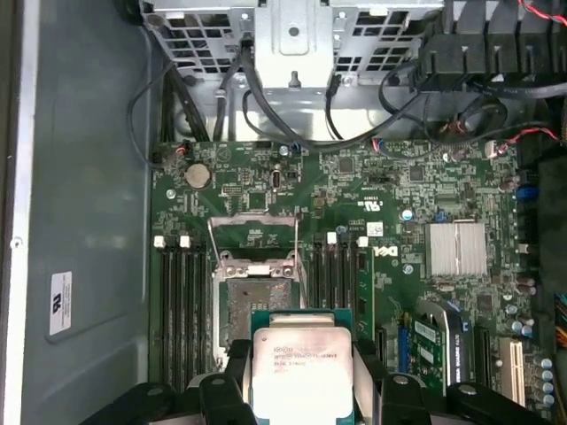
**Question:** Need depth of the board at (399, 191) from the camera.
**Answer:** Roughly 11.4 in.

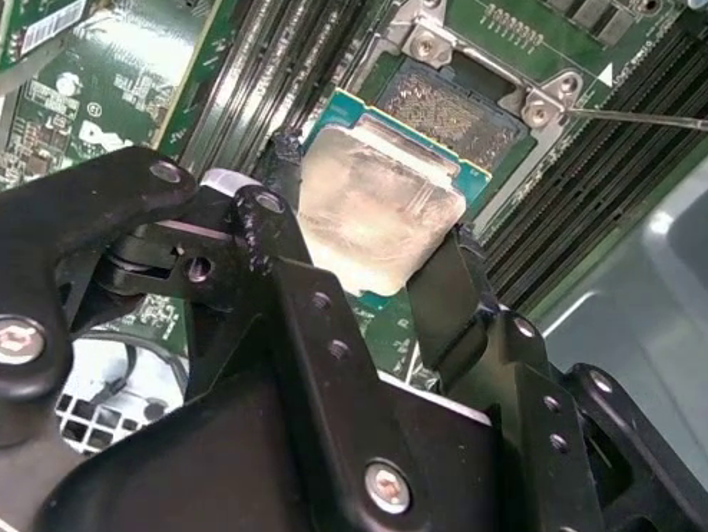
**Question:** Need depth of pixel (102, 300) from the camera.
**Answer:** Roughly 3.7 in.

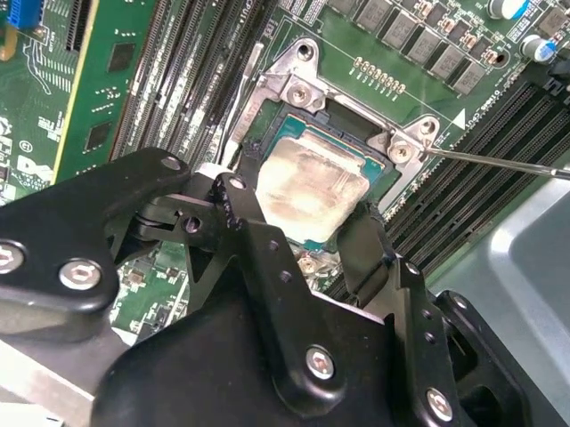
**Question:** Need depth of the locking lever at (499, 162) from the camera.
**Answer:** Roughly 4.3 in.

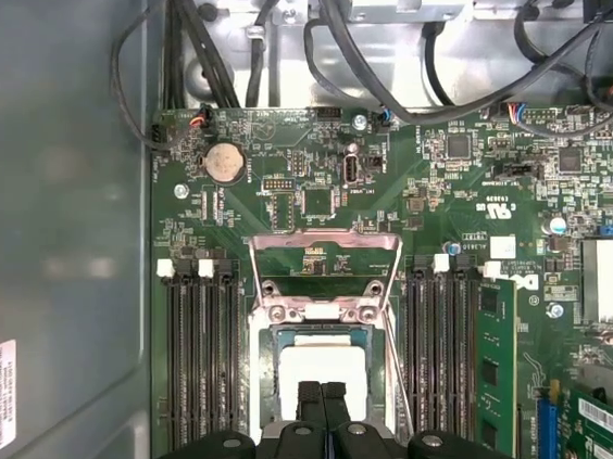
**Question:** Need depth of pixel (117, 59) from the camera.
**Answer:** Roughly 7.4 in.

